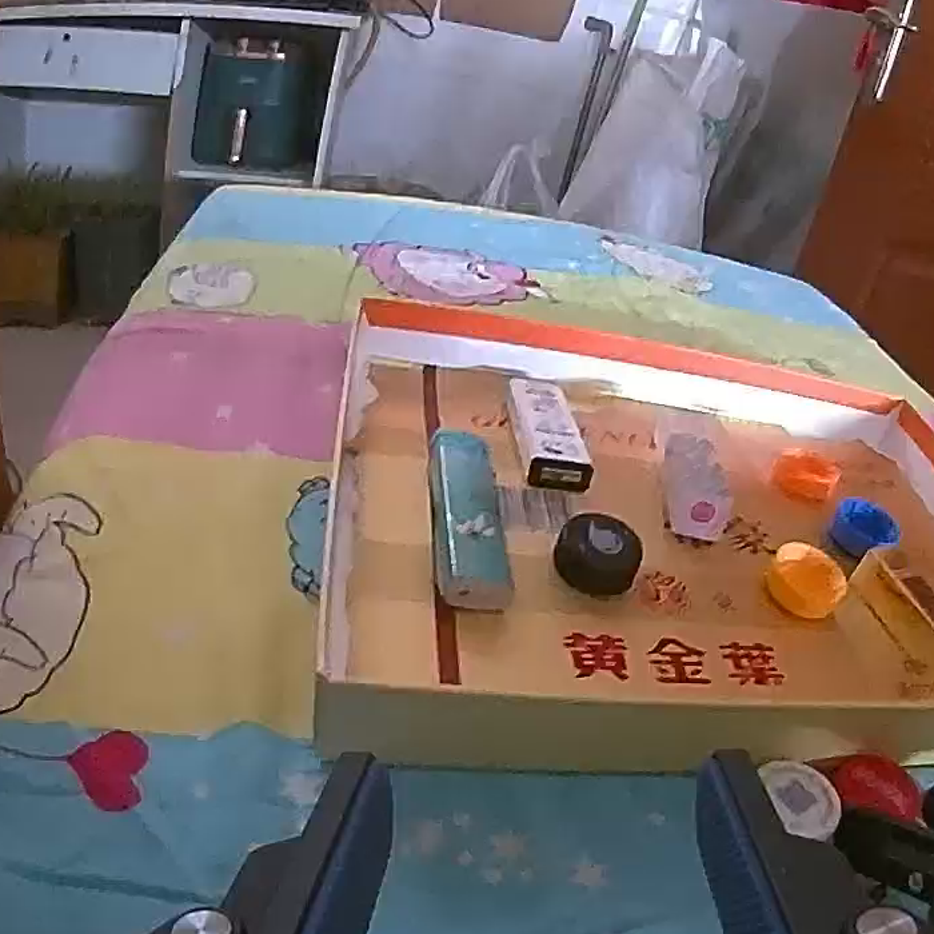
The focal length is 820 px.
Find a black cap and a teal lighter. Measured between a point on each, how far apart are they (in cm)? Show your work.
Black cap: at (598, 550), depth ≈ 27.6 cm
Teal lighter: at (473, 574), depth ≈ 25.2 cm
Gap in the image plane ≈ 4.1 cm
Depth gap = 27.6 − 25.2 = 2.4 cm
Straight-line distance = √(gap in the image plane² + depth gap²) = √(4.1² + 2.4²) = 4.8 cm
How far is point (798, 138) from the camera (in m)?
1.503
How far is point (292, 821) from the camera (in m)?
0.186
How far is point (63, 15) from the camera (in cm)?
111.5
